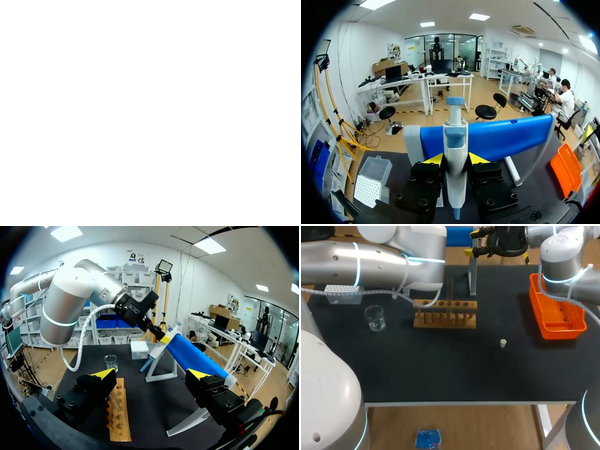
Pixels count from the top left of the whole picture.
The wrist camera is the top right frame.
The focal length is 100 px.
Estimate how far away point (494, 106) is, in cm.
216.1
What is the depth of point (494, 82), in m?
3.808
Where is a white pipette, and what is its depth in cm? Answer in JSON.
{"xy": [455, 153], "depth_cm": 9.0}
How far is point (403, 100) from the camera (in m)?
2.435
